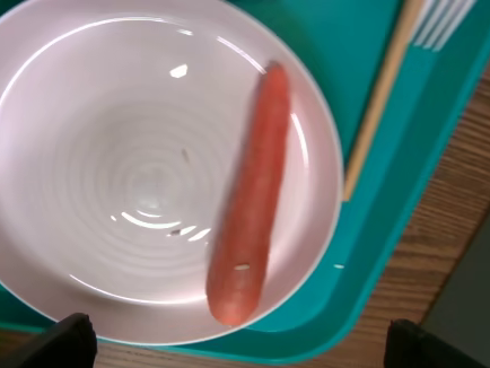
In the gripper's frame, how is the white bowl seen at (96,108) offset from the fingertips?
6.8 cm left; 3.6 cm up; 10.5 cm forward.
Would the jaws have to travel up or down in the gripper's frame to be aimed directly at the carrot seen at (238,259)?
Down.
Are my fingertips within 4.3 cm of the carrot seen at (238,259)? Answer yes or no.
No.
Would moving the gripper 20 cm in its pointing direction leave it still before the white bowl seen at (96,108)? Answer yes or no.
No.
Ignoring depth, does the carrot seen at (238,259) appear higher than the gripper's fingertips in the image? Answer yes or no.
Yes.
